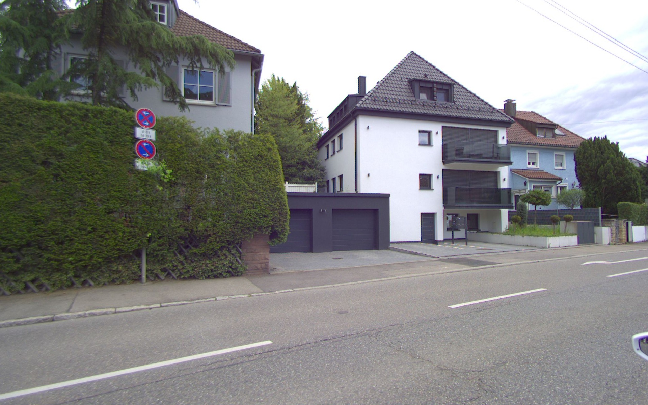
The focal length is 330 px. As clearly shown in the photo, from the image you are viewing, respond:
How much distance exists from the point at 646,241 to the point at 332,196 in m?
18.7

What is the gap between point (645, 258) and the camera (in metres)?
11.6

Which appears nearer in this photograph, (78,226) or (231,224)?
(78,226)

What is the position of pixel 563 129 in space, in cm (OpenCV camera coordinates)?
(2311, -711, 3245)

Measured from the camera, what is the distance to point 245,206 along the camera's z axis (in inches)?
330

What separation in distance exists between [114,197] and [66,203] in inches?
31.1

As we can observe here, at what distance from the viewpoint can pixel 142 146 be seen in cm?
722

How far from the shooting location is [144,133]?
7.28m

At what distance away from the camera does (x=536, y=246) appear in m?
15.5

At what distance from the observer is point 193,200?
298 inches

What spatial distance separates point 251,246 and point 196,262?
1.42 m

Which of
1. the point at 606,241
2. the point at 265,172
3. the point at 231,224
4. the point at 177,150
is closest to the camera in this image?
the point at 177,150

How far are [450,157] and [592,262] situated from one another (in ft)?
33.5

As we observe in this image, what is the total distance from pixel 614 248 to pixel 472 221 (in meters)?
8.29

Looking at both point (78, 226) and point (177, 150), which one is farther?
point (177, 150)

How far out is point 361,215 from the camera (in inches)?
657

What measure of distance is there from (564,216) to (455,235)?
611cm

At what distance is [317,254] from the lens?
46.3 ft

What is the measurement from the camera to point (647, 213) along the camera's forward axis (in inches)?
884

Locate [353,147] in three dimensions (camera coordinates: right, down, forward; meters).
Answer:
(1.61, -3.22, 19.55)

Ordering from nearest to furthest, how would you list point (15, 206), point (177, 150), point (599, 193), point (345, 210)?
point (15, 206) < point (177, 150) < point (345, 210) < point (599, 193)

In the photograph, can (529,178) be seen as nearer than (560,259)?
No

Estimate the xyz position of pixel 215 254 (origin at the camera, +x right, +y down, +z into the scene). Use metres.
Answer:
(-2.63, 1.14, 7.91)
